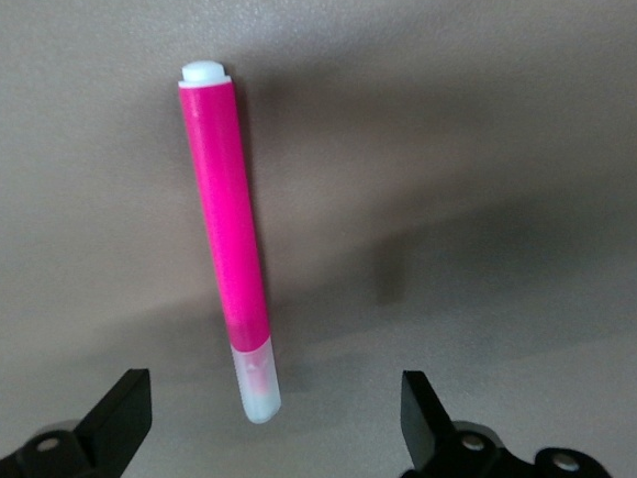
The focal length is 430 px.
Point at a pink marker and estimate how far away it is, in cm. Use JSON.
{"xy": [207, 93], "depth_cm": 11.8}
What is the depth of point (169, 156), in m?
0.14
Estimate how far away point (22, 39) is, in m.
0.12
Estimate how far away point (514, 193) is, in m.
0.14
